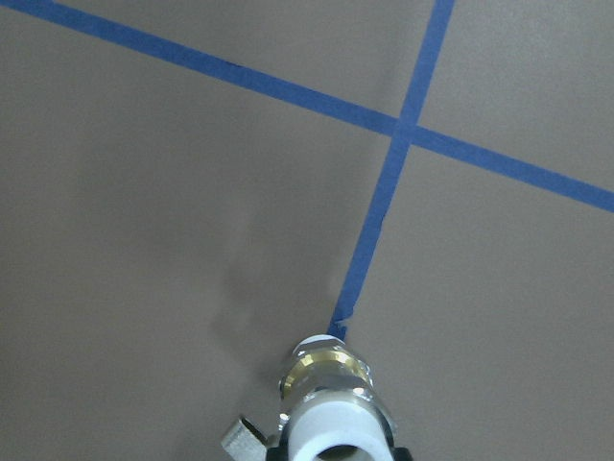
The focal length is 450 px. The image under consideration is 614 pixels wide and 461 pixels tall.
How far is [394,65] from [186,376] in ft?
0.636

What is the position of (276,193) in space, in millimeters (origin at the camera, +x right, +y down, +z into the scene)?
(-16, -20, 229)

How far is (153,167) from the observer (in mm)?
227

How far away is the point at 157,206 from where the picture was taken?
22.9 cm

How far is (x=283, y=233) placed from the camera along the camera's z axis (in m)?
0.231

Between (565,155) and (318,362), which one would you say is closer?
(318,362)

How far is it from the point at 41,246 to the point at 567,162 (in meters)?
0.275

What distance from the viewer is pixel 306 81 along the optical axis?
226 mm

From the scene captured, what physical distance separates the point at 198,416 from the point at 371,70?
201 millimetres

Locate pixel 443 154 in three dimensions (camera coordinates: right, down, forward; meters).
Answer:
(0.070, -0.040, 0.229)

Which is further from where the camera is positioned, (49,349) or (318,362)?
(49,349)

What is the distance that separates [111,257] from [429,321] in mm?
169

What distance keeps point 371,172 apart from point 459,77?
6.5 centimetres

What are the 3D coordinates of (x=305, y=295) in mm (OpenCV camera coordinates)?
(-1, 33, 233)

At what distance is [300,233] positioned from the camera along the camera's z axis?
0.231 meters

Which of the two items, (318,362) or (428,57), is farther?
(428,57)

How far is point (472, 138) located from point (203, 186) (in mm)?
140

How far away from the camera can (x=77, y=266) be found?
230 mm

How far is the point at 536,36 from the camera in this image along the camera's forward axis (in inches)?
8.93

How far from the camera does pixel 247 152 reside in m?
0.228

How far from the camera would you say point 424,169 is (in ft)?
0.754
